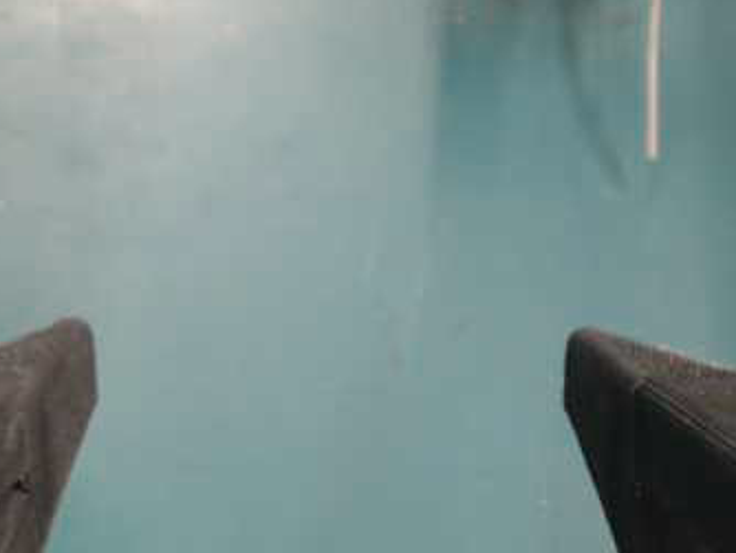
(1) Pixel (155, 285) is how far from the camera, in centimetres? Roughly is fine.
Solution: 31 cm
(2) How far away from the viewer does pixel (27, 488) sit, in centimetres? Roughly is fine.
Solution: 14 cm
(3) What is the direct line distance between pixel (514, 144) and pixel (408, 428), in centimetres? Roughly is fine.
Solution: 8 cm
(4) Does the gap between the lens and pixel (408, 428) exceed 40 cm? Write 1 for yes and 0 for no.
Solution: 0
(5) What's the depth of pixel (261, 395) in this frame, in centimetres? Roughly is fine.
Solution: 29 cm
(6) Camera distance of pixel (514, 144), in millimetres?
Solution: 338 mm
